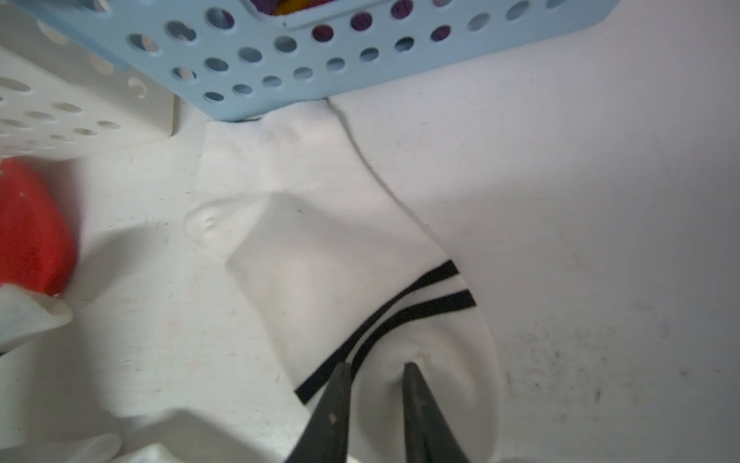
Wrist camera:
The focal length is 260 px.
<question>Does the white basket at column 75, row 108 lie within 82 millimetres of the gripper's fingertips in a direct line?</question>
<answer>No.</answer>
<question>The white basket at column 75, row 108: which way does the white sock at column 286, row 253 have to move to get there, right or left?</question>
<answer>Left.</answer>
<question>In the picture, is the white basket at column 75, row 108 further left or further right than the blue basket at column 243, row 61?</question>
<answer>Left.</answer>
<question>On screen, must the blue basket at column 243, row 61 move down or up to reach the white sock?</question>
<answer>Down.</answer>
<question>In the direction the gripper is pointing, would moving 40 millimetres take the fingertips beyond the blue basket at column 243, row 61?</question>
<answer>No.</answer>
